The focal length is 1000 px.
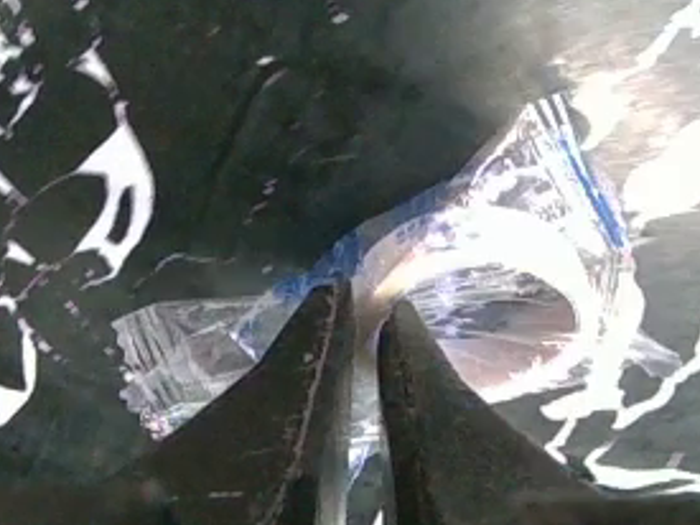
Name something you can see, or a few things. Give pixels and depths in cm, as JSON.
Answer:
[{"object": "white tape roll", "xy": [477, 279], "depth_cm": 14.8}]

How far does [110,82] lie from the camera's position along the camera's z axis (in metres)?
0.146

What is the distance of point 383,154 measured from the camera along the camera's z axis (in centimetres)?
15.1

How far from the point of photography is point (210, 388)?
0.577 ft

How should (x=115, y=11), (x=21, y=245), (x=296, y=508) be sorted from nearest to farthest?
1. (x=296, y=508)
2. (x=115, y=11)
3. (x=21, y=245)

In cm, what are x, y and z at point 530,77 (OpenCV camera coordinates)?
(2.6, -2.7, 14.4)

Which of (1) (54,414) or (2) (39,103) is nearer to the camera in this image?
(2) (39,103)

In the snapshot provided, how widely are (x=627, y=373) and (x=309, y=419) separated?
0.091 m

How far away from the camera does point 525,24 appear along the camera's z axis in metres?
0.140

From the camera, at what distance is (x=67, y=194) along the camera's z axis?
6.18 inches

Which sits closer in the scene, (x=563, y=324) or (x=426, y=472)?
(x=426, y=472)

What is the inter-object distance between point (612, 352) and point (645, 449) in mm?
24

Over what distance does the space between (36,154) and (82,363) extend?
0.132ft

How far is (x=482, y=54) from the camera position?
0.467 feet

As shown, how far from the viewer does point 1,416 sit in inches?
7.19

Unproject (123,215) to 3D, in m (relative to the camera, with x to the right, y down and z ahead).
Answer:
(-0.036, -0.008, 0.159)

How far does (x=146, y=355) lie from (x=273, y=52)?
6.0 cm

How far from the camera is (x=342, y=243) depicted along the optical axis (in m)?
0.159
